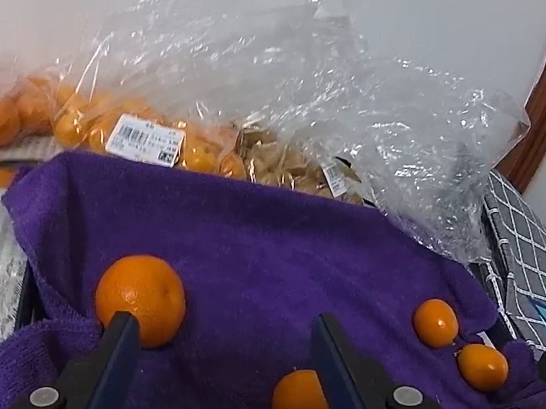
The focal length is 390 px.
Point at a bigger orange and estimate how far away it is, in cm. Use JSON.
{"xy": [140, 301], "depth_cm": 16.1}
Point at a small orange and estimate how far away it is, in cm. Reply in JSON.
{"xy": [299, 403], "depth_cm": 15.2}
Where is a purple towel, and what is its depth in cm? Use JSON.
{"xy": [264, 237], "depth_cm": 28.8}
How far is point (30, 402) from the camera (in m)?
0.069
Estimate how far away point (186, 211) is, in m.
0.265
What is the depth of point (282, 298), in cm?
24.4
